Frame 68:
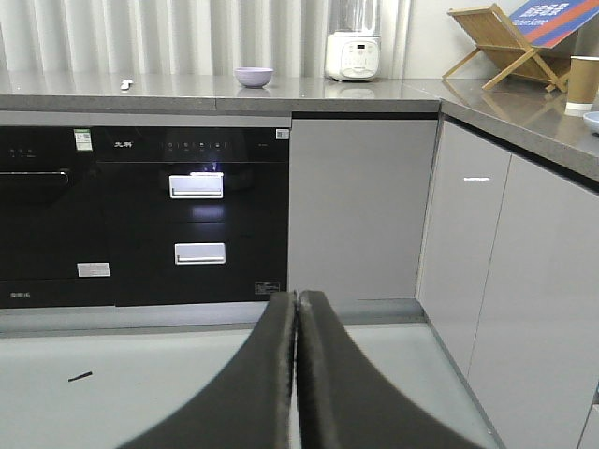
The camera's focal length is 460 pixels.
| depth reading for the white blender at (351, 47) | 1.75 m. |
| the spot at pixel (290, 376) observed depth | 0.08 m. |
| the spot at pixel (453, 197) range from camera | 1.37 m. |
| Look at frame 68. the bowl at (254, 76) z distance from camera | 1.54 m. |
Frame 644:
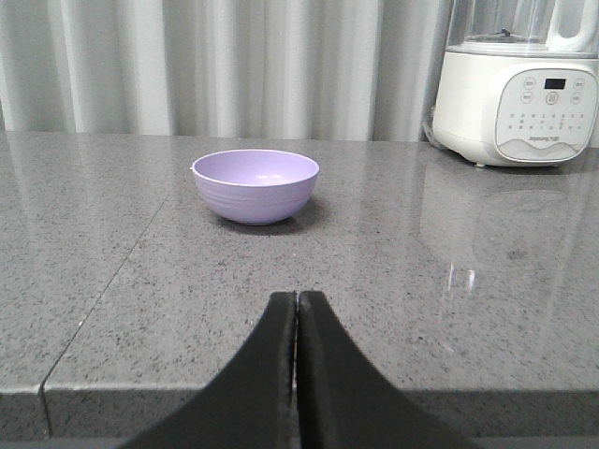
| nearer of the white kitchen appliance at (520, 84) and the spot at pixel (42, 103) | The white kitchen appliance at (520, 84). |
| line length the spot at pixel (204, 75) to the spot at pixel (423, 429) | 0.86 m. |
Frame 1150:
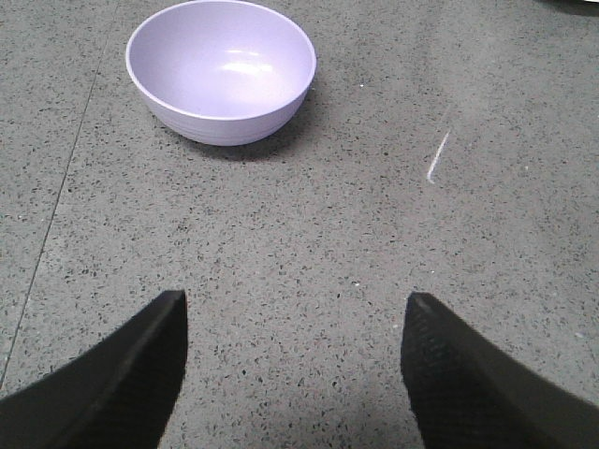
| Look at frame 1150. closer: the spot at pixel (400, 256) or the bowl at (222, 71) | The spot at pixel (400, 256). |
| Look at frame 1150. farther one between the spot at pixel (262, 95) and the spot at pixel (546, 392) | The spot at pixel (262, 95). |
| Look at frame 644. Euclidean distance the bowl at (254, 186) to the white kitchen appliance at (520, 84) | 0.43 m. |
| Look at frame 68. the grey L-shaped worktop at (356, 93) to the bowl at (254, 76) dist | 0.34 m. |
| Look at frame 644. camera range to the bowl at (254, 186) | 0.43 m. |
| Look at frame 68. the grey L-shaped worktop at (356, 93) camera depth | 1.51 m. |
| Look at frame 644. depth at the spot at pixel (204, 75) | 0.86 m. |
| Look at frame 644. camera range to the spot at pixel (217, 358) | 0.30 m. |
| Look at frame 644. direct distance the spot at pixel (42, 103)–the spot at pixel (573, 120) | 0.89 m. |
